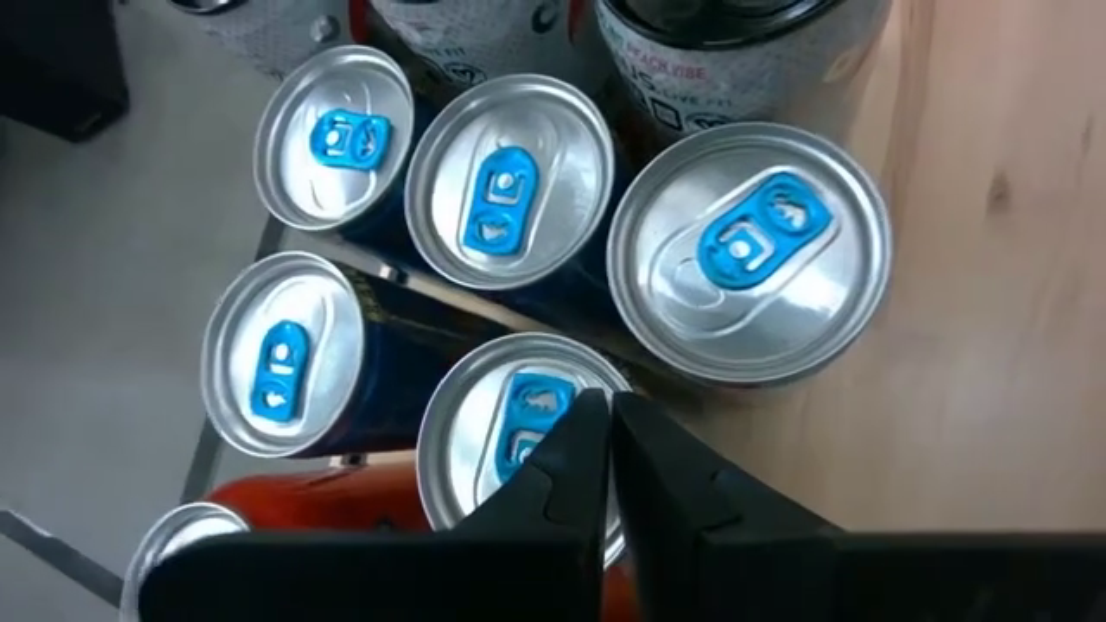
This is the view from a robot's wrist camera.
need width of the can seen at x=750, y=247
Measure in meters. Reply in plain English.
To fit around the can seen at x=750, y=247, the fingers should spread 0.051 m.
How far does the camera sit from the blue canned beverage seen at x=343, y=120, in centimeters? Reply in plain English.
The estimated depth of the blue canned beverage seen at x=343, y=120 from the camera is 14.3 cm.
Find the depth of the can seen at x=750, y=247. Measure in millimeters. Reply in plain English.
The z-distance from the camera to the can seen at x=750, y=247 is 105 mm.
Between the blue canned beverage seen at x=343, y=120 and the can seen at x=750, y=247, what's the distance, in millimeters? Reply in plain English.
The direct distance between the blue canned beverage seen at x=343, y=120 and the can seen at x=750, y=247 works out to 106 mm.
